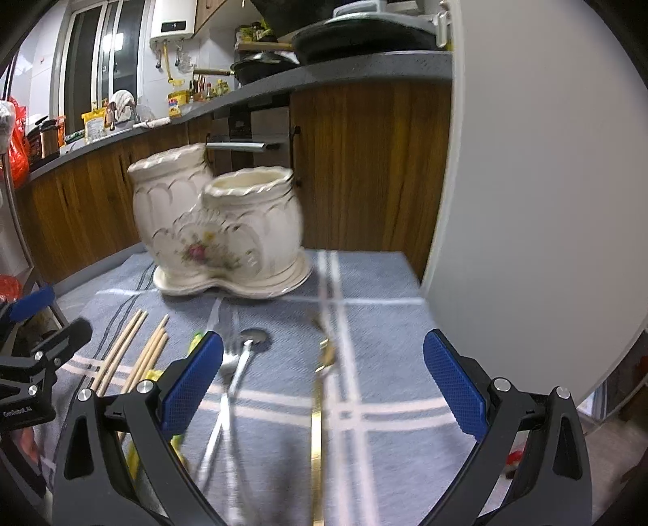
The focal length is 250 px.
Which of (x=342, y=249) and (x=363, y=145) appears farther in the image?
(x=342, y=249)

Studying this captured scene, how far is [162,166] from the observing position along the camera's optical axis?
16.7 centimetres

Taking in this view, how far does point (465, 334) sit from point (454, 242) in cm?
10.8

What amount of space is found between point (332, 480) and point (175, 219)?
23.2 cm

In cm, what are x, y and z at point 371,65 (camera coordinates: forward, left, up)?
(29.8, -8.0, 32.1)

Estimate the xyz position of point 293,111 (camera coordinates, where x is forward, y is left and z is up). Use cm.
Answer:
(50.5, 6.6, 36.5)

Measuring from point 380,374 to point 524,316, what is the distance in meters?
0.141

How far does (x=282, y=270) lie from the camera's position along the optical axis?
236mm

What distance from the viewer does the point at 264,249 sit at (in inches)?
8.09

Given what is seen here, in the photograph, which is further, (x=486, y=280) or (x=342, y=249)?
(x=342, y=249)

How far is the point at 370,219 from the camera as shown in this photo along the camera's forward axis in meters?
0.478

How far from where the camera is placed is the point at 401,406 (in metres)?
0.152

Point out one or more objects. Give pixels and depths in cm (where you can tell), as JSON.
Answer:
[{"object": "gold fork", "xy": [320, 388], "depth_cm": 16.8}, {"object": "silver fork", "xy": [227, 364]}, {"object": "cream ceramic double-pot utensil holder", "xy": [218, 230], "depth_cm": 19.6}, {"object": "silver spoon", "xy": [253, 338], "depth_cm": 20.5}]

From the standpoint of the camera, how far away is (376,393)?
0.538 ft

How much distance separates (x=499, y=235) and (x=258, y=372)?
243 millimetres

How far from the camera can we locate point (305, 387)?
0.170 meters

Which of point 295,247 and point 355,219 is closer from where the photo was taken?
point 295,247

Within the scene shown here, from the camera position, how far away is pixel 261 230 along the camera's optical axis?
0.645 ft
